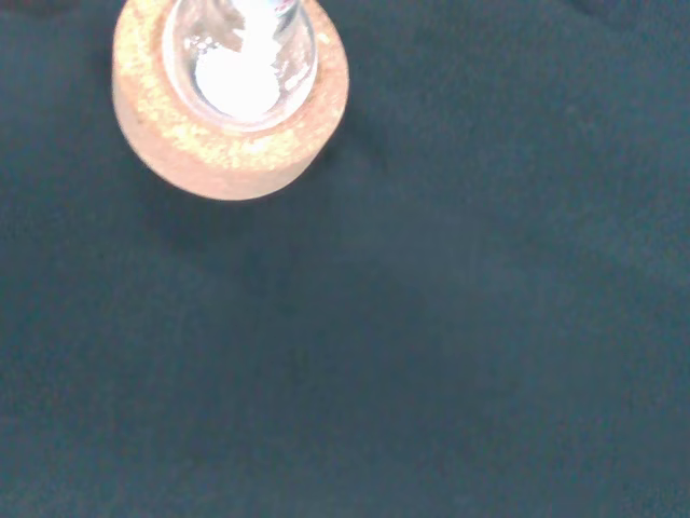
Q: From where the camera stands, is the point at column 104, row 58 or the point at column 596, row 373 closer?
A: The point at column 104, row 58.
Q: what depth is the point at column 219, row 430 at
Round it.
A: Around 22 cm.
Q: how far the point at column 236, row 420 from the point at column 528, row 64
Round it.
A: approx 20 cm
